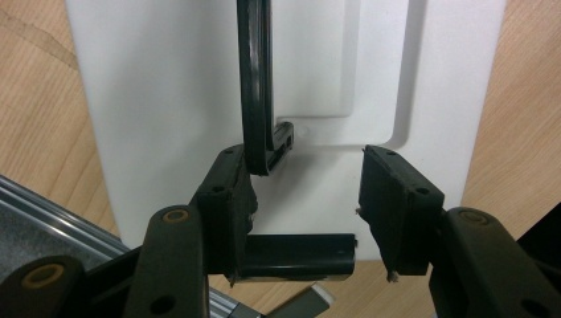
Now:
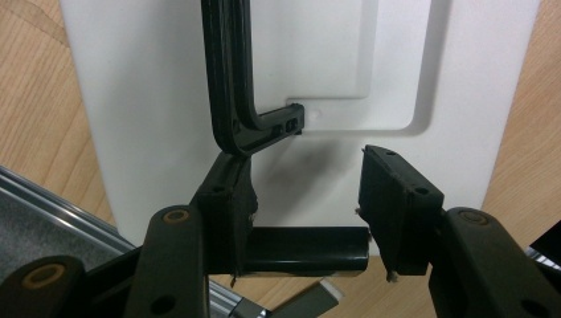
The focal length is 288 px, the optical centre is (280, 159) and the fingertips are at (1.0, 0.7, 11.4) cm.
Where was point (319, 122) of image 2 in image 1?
[307, 138]
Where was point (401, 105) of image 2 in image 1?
[382, 122]
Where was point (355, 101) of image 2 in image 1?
[339, 119]
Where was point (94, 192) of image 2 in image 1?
[98, 202]
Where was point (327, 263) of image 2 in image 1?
[319, 267]
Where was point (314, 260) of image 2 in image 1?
[307, 265]
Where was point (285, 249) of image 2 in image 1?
[280, 255]
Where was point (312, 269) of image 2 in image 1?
[306, 274]
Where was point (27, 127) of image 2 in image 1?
[34, 143]
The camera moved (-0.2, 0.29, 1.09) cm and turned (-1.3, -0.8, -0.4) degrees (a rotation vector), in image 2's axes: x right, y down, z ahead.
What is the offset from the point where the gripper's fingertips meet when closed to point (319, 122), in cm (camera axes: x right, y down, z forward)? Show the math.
Match in image 1: (307, 138)
Lens distortion: small
Without the rotation = (307, 138) rotated by (1.3, 0.8, 0.4) degrees = (311, 132)
Shift in y = 132 - 122 = 10 px
Pixels from centre = 132 - 159 = -27 px
Depth = (focal length · move down - pixels from centre · move ahead) / shift = (288 · 0.29 - (-27) · 1.09) / 10 = (83.52 - (-29.43)) / 10 = 112.95 / 10 = 11.3 cm
Right of the camera = (x - centre x) · depth / focal length = (319 - 280) · 11.3 / 288 = 1.5 cm
Down from the camera = (y - centre y) · depth / focal length = (122 - 159) · 11.3 / 288 = -1.5 cm
From the fingertips = (right, down, depth) - fingertips = (1.5, -1.5, 11.3) - (1.0, 0.7, 11.4) = (0.5, -2.2, -0.1) cm
If I closed now, would that point be between the fingertips? no
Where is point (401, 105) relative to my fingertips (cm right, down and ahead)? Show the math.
Match in image 1: (382, 122)
Lens distortion: small
Without the rotation = (382, 122) rotated by (1.3, 0.8, 0.4) degrees = (387, 116)
Shift in x = 387 - 401 = -14 px
Pixels from centre = 387 - 280 = 107 px
Depth = (focal length · move right - pixels from centre · move ahead) / shift = (288 · (-0.2) - 107 · 1.09) / (-14) = (-57.6 - 116.63) / (-14) = -174.23 / (-14) = 12.4 cm
Right of the camera = (x - centre x) · depth / focal length = (401 - 280) · 12.4 / 288 = 5.2 cm
Down from the camera = (y - centre y) · depth / focal length = (105 - 159) · 12.4 / 288 = -2.3 cm
From the fingertips = (right, down, depth) - fingertips = (5.2, -2.3, 12.4) - (1.0, 0.7, 11.4) = (4.2, -3.0, 1.0) cm
If I closed now, would that point be between the fingertips? no
